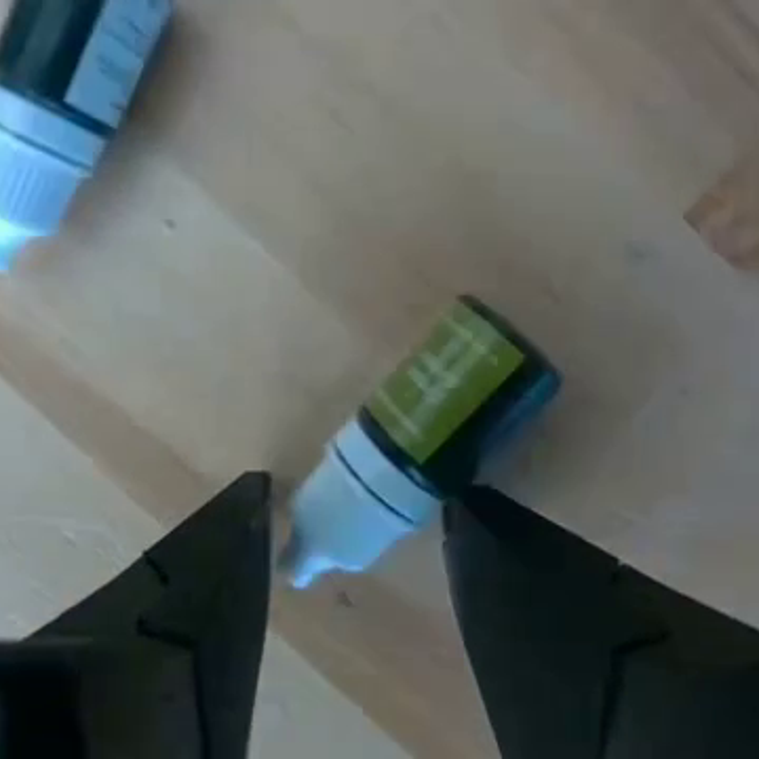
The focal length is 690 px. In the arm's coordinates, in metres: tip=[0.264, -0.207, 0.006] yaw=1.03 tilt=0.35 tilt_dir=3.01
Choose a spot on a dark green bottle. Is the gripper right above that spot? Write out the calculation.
Dark green bottle: pixel (53, 95)
Spot straight below the gripper: (364, 506)
Gap right in the picture: about -0.044 m
Gap up in the picture: about 0.062 m
Picture right, in the arm's axes = (cos(yaw), sin(yaw)) = (cos(1.03), sin(1.03)) = (0.515, 0.857)
Picture up, in the arm's axes = (-sin(yaw), cos(yaw)) = (-0.857, 0.515)
Move = gap right * picture right + gap up * picture up = -0.044 * (0.515, 0.857) + 0.062 * (-0.857, 0.515) = (-0.076, -0.006) m
Target = tip + move = (0.264, -0.207) + (-0.076, -0.006) = (0.188, -0.213) m
Length of the move = sqrt((-0.076)^2 + (-0.006)^2) = 0.076 m
Lined up (within 0.02 m)? 0.076 >= 0.02, so no
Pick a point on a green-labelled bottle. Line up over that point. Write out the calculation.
Green-labelled bottle: pixel (441, 401)
Spot straight below the gripper: (364, 506)
Gap right in the picture: about 0.011 m
Gap up in the picture: about 0.017 m
Picture right, in the arm's axes = (cos(yaw), sin(yaw)) = (cos(1.03), sin(1.03)) = (0.515, 0.857)
Picture up, in the arm's axes = (-sin(yaw), cos(yaw)) = (-0.857, 0.515)
Move = gap right * picture right + gap up * picture up = 0.011 * (0.515, 0.857) + 0.017 * (-0.857, 0.515) = (-0.009, 0.018) m
Target = tip + move = (0.264, -0.207) + (-0.009, 0.018) = (0.255, -0.189) m
Length of the move = sqrt((-0.009)^2 + 0.018^2) = 0.02012 m
Lined up already (within 0.02 m)? 0.02012 >= 0.02, so no
